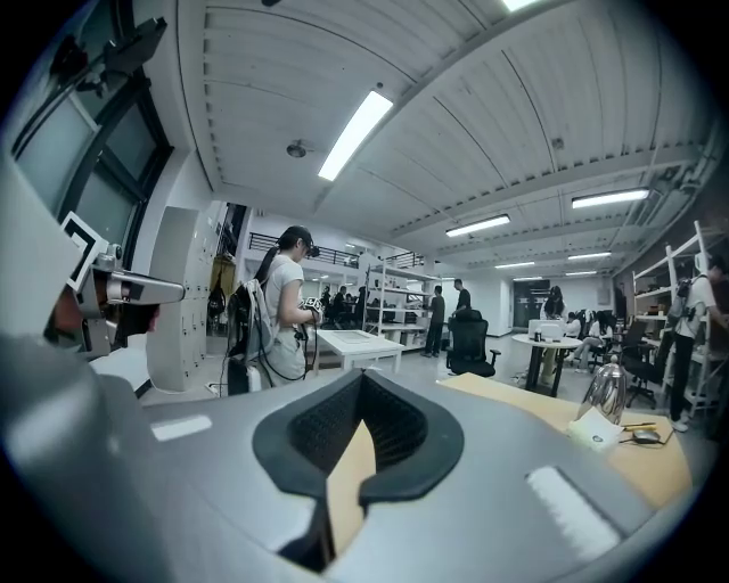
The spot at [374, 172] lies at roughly 82.8 inches from the camera.
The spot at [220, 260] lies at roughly 102.9 inches from the camera.
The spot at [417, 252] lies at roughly 179.4 inches from the camera.
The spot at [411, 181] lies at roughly 86.9 inches from the camera.
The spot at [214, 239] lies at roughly 72.0 inches from the camera.
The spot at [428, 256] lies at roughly 185.5 inches from the camera.
